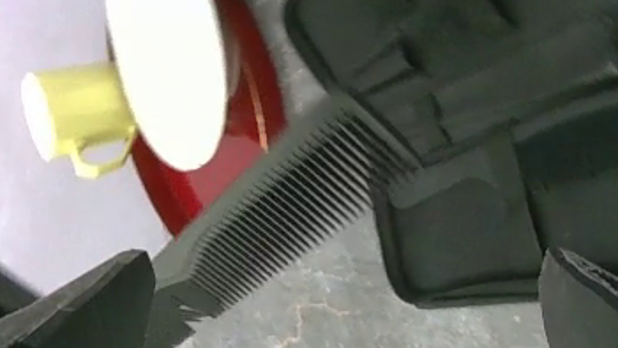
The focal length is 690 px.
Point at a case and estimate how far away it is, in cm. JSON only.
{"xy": [553, 64], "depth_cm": 31.2}
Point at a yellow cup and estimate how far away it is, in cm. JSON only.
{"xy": [78, 113], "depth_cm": 63.1}
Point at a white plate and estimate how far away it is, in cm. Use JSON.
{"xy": [170, 36], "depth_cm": 58.3}
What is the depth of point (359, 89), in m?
0.41
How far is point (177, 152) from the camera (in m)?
0.59
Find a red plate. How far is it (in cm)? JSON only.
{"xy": [256, 89], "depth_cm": 50.3}
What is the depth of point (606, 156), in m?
0.30
